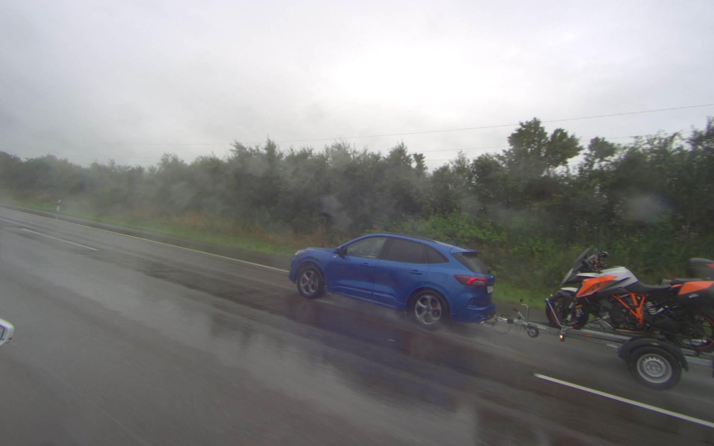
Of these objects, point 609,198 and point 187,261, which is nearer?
point 187,261

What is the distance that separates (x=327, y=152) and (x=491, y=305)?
21083 mm

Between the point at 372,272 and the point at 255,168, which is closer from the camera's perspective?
the point at 372,272

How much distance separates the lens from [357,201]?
2238 centimetres

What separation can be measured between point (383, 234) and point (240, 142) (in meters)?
12.7

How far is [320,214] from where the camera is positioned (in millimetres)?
23743

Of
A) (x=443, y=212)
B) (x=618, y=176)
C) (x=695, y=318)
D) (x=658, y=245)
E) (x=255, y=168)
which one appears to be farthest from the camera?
(x=255, y=168)

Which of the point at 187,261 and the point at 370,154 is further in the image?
the point at 370,154

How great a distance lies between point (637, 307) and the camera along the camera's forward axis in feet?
17.2

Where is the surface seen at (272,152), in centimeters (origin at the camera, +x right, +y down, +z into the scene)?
(-609, -548, 2597)

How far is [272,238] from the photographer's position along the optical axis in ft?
74.1

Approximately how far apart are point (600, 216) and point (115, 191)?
1573 inches

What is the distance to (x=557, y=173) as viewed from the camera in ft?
58.5

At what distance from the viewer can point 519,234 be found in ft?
57.3

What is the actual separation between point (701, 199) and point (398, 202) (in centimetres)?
1389

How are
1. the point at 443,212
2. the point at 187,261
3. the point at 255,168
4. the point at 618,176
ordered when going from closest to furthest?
the point at 187,261, the point at 618,176, the point at 443,212, the point at 255,168

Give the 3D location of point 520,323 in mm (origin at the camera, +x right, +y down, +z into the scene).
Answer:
(2559, 1380, 5807)

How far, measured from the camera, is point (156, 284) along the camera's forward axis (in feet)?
23.4

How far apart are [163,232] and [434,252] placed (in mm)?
20932

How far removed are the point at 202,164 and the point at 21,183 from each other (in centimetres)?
3309

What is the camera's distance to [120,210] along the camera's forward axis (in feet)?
105

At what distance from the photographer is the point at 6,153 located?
5191 centimetres

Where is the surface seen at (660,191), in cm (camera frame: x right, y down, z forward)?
(1289, -168, 1567)
